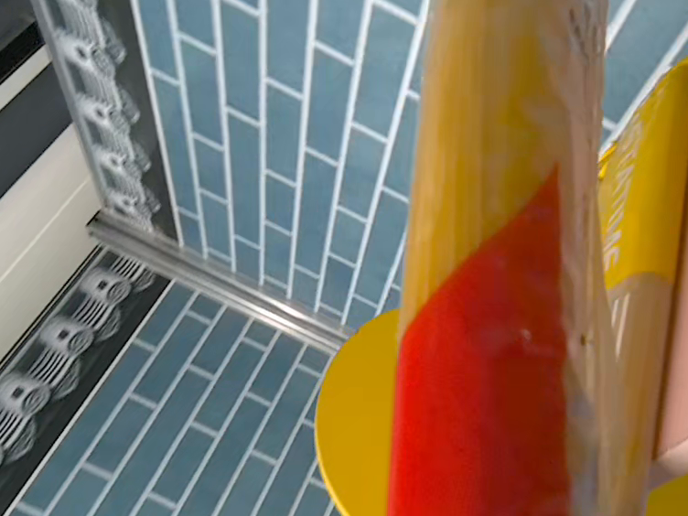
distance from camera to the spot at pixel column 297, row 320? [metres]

about 0.870 metres

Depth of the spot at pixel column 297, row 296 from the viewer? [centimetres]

about 86.2 centimetres

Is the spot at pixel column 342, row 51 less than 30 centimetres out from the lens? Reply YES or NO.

NO

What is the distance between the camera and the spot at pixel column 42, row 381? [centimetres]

about 82.0 centimetres

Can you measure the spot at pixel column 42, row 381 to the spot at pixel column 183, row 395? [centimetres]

about 15.8 centimetres

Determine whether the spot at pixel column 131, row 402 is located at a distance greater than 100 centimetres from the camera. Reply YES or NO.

NO

